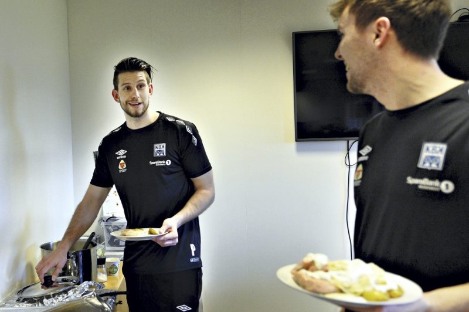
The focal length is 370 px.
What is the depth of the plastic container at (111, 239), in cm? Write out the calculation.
Edges: (113, 217), (113, 250)
True size ≈ 22.3 cm
Size in the image = 250 − 217 = 33 px
Depth = focal length × true size / size in the image = 370 × 22.3 / 33 = 250.0 cm
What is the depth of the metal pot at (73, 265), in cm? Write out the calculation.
Edges: (41, 256), (97, 256)
True size ≈ 27.7 cm
Size in the image = 97 − 41 = 56 px
Depth = focal length × true size / size in the image = 370 × 27.7 / 56 = 183.0 cm
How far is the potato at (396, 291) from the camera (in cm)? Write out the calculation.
Edges: (389, 295), (402, 290)
True size ≈ 3.1 cm
Size in the image = √((402 − 389)² + (295 − 290)²) = 14 px
Depth = focal length × true size / size in the image = 370 × 3.1 / 14 = 81.9 cm
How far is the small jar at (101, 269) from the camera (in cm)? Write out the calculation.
Edges: (102, 257), (102, 282)
True size ≈ 14.5 cm
Size in the image = 282 − 257 = 25 px
Depth = focal length × true size / size in the image = 370 × 14.5 / 25 = 214.6 cm
